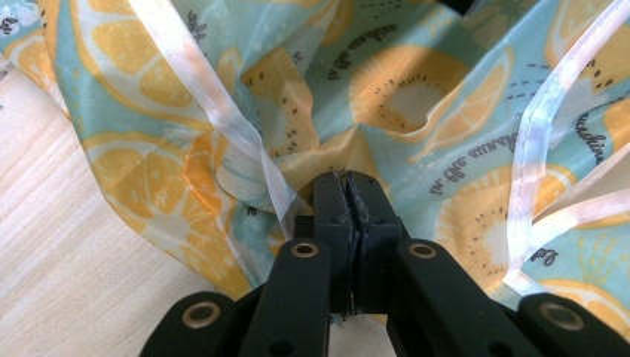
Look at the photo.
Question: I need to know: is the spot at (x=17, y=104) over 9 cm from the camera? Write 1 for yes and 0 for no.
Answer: 1

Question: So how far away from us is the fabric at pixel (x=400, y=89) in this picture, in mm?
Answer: 100 mm

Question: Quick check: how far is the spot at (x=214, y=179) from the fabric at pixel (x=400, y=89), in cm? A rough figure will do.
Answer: 6 cm

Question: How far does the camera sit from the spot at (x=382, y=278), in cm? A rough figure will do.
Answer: 8 cm

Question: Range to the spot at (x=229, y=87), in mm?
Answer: 88 mm

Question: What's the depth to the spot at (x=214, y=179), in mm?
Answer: 93 mm

